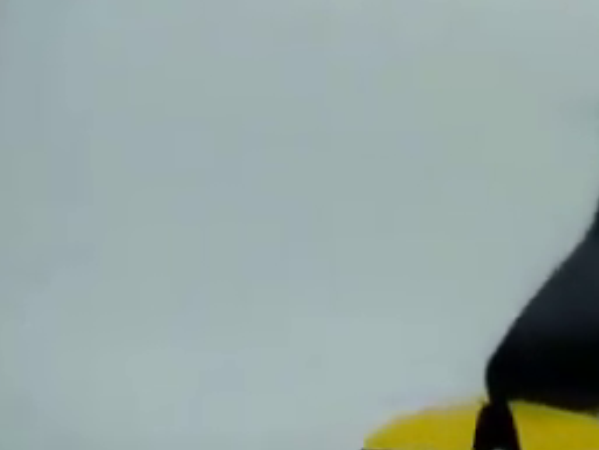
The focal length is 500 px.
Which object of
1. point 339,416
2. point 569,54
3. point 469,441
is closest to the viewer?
point 469,441

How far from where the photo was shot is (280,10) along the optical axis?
0.35 metres

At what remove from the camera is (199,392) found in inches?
6.83

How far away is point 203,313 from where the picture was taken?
0.20 m

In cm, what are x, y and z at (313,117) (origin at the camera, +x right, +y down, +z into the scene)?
(0.6, -5.4, 25.3)

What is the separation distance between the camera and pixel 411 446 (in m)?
0.09

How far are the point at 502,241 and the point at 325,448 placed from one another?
3.91 inches

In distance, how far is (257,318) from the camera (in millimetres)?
186

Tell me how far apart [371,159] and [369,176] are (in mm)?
10

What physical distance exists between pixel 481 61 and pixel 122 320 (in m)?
0.22

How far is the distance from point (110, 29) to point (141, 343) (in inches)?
14.32

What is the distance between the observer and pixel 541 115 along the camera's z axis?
209 millimetres

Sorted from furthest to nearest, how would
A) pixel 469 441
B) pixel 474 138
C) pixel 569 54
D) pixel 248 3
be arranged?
pixel 248 3 → pixel 569 54 → pixel 474 138 → pixel 469 441

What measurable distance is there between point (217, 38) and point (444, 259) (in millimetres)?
258

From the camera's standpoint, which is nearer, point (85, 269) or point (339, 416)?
point (339, 416)

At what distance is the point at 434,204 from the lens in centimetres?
19.4

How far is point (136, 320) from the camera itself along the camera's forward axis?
203mm

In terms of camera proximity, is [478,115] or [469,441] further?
[478,115]

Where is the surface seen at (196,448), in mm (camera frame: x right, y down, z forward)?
(-42, 76, 160)

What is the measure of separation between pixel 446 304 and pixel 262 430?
7.8 cm

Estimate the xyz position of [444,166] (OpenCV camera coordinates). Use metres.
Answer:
(0.062, -0.025, 0.206)

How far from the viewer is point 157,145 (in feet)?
0.92

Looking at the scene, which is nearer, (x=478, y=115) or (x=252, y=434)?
(x=252, y=434)
